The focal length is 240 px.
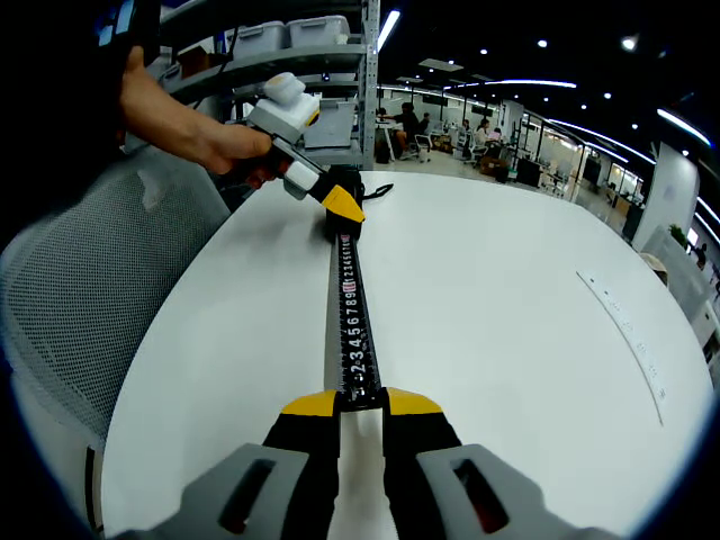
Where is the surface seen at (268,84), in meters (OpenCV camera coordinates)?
(-0.112, -0.227, 0.192)

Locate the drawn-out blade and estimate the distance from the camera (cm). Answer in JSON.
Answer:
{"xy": [351, 316], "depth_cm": 16.1}

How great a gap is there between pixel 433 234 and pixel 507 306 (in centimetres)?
15.3

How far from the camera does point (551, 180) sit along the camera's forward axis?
3.810m

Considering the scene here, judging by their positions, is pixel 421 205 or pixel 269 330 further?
pixel 421 205

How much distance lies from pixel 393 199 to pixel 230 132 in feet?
1.016

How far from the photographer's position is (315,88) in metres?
1.734

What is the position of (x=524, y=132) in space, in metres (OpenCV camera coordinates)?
(3.900, -3.577, 3.976)

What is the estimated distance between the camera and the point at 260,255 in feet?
0.906

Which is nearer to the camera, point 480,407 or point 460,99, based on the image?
point 480,407

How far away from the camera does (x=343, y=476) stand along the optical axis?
10.5 cm

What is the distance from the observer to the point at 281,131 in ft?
0.763

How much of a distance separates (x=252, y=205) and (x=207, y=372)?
35.6cm

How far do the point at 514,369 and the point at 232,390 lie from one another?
0.224 meters

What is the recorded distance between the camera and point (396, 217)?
366 mm

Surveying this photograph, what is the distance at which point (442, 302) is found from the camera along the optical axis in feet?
0.731

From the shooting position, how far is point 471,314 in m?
0.210

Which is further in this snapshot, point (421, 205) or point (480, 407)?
point (421, 205)
